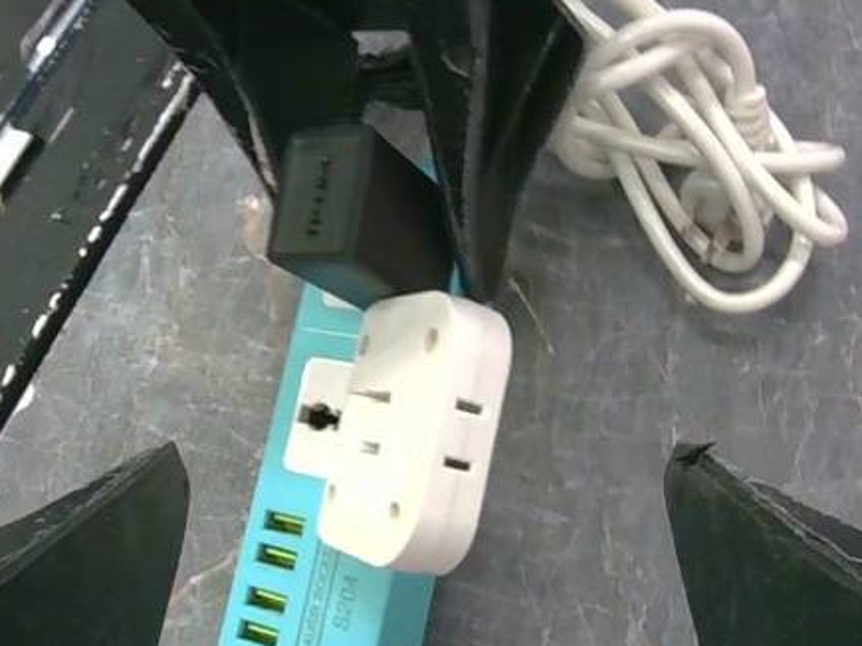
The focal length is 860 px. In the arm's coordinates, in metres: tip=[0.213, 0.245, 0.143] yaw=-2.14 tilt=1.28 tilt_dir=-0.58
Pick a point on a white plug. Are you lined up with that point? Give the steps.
White plug: at (434, 353)
Spot straight below the gripper: (422, 515)
Offset right in the image ≈ 0.003 m
Offset up in the image ≈ 0.036 m
Image right, in the arm's axes = (cos(yaw), sin(yaw)) = (cos(-2.14), sin(-2.14)) = (-0.539, -0.842)
Image up, in the arm's axes = (-sin(yaw), cos(yaw)) = (0.842, -0.539)
Move = offset right * image right + offset up * image up = 0.003 * (-0.539, -0.842) + 0.036 * (0.842, -0.539) = (0.029, -0.022) m
Goal = tip + move = (0.213, 0.245) + (0.029, -0.022) = (0.242, 0.223) m
Distance to move = sqrt(0.029^2 + (-0.022)^2) = 0.036 m
Lined up (within 0.02 m)? 0.036 >= 0.02, so no
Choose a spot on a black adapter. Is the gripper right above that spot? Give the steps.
Black adapter: at (359, 234)
Spot straight below the gripper: (422, 515)
Offset right in the image ≈ -0.015 m
Offset up in the image ≈ 0.063 m
Image right, in the arm's axes = (cos(yaw), sin(yaw)) = (cos(-2.14), sin(-2.14)) = (-0.539, -0.842)
Image up, in the arm's axes = (-sin(yaw), cos(yaw)) = (0.842, -0.539)
Move = offset right * image right + offset up * image up = -0.015 * (-0.539, -0.842) + 0.063 * (0.842, -0.539) = (0.061, -0.021) m
Goal = tip + move = (0.213, 0.245) + (0.061, -0.021) = (0.274, 0.224) m
Distance to move = sqrt(0.061^2 + (-0.021)^2) = 0.065 m
Lined up (within 0.02 m)? 0.065 >= 0.02, so no
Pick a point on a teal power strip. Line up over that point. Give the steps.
Teal power strip: at (323, 623)
Spot straight below the gripper: (422, 515)
Offset right in the image ≈ -0.026 m
Offset up in the image ≈ -0.017 m
Image right, in the arm's axes = (cos(yaw), sin(yaw)) = (cos(-2.14), sin(-2.14)) = (-0.539, -0.842)
Image up, in the arm's axes = (-sin(yaw), cos(yaw)) = (0.842, -0.539)
Move = offset right * image right + offset up * image up = -0.026 * (-0.539, -0.842) + (-0.017) * (0.842, -0.539) = (0.000, 0.031) m
Goal = tip + move = (0.213, 0.245) + (0.000, 0.031) = (0.213, 0.276) m
Distance to move = sqrt(0.000^2 + 0.031^2) = 0.031 m
Lined up to begin with (within 0.02 m)? 0.031 >= 0.02, so no
